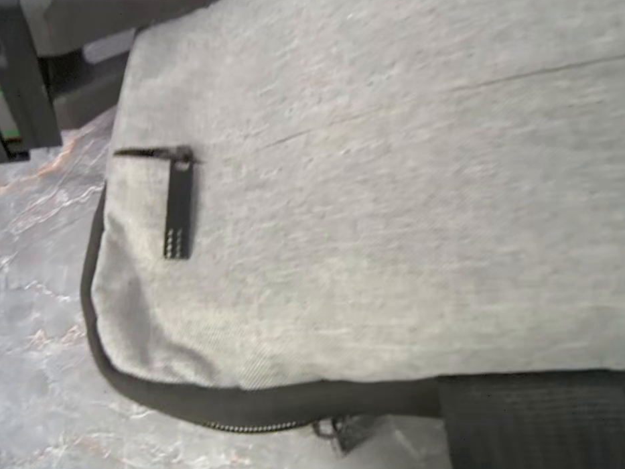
**Question:** Along the viewing direction, how far away is the point at <544, 445>, in centimetres? Number only.
**Answer:** 10.2

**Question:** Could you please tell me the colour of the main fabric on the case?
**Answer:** Light grey

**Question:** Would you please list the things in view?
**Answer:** A zipped fabric case, a marble-patterned surface and part of a dark device at the upper left.

**Question:** Measure how far point <490, 382> and point <488, 171> are from each other. (in centimetres) Number only.
**Answer:** 5.0

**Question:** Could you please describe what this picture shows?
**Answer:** A fabric case with dark trim and zips lies on a marble-patterned surface, with part of a dark device at the upper left.

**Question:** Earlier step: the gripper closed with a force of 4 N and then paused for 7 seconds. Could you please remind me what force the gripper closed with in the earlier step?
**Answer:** 4 N

